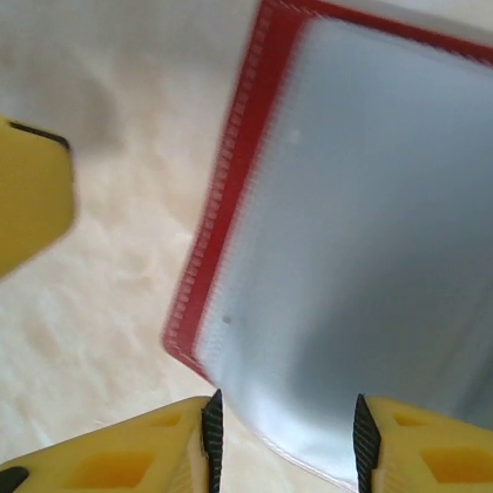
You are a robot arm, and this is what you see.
Query: How far does the hand have to reach forward to get level with the holder at (250, 133)? Use centimetres. Answer in JSON.
Result: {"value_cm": 5.1}
Query: How much must you move, and which ways, to put your fingers on the grey pocket leaf at (380, 251)? Use centimetres. Answer in JSON. Count right and up and forward as positive.
Result: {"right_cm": 1.9, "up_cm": 3.0, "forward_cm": 1.6}
Query: Up or down from the gripper's aim in the wrist cam: how far to the holder at (250, 133)? Use centimetres. Answer in JSON. Positive means up.
Result: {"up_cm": 4.6}
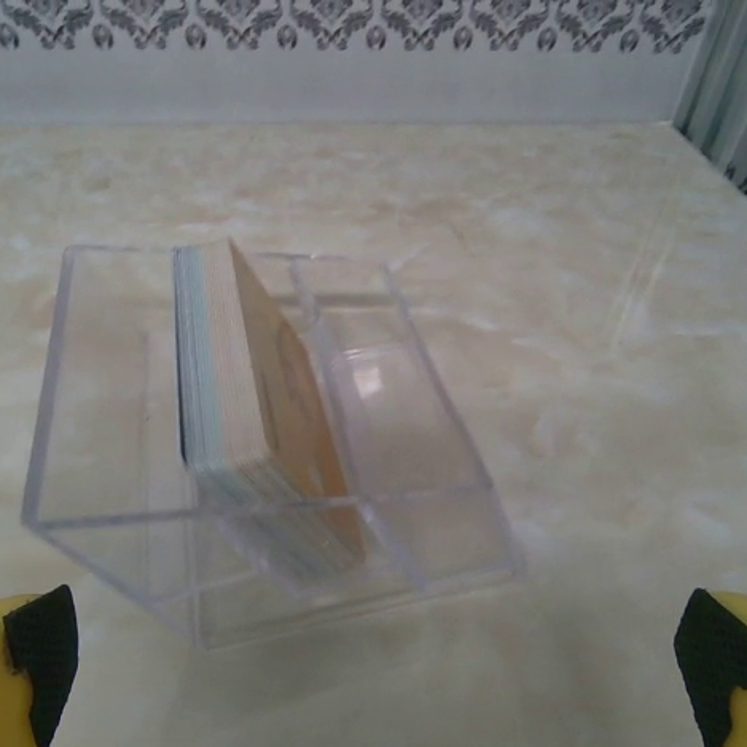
Query: How far does the hand have to reach forward to get level with the credit cards at (254, 406)? Use centimetres. Answer in JSON.
Result: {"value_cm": 5.0}
Query: Up or down from the gripper's aim in the wrist cam: how far to the credit cards at (254, 406)? Use centimetres. Answer in JSON. Use signs: + is up.
Result: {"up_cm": 1.1}
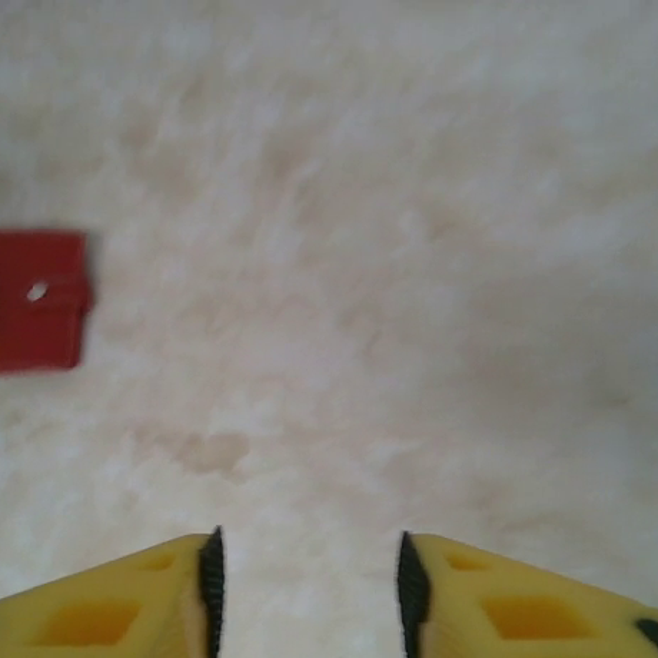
Query: How far does the hand have to reach forward to get level with the card holder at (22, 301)? Use centimetres. Answer in JSON.
Result: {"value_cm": 28.7}
